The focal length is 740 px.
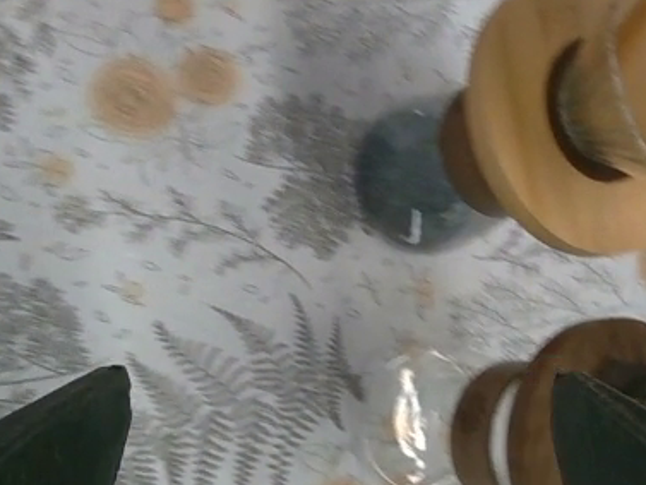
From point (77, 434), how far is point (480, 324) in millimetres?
344

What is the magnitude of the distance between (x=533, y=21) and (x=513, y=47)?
1.6cm

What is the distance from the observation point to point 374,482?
15.50 inches

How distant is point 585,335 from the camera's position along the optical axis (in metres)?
0.28

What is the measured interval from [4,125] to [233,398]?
0.17 meters

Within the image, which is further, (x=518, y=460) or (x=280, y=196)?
(x=280, y=196)

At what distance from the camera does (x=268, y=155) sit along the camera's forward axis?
1.289ft

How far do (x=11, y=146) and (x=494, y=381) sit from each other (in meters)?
0.24

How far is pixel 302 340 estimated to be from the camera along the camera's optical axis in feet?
1.27

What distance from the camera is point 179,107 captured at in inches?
14.81

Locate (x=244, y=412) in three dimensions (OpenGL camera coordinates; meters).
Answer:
(-0.039, -0.086, -0.369)

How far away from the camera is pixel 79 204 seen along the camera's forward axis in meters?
0.35

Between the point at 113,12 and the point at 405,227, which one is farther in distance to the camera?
the point at 405,227

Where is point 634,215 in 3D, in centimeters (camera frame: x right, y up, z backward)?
(13.0, 1.1, -30.3)

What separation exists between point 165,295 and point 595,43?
222 millimetres

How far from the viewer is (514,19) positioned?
0.946ft

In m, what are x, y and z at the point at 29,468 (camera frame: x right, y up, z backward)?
(-0.041, -0.031, -0.102)

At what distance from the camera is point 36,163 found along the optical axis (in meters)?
0.34

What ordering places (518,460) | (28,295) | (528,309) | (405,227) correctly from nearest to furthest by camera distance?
(518,460)
(28,295)
(405,227)
(528,309)

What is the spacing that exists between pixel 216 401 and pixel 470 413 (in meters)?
0.13

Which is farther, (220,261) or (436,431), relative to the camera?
(436,431)

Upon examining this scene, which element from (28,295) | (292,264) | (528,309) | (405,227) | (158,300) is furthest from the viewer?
(528,309)

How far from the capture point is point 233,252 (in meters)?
0.38
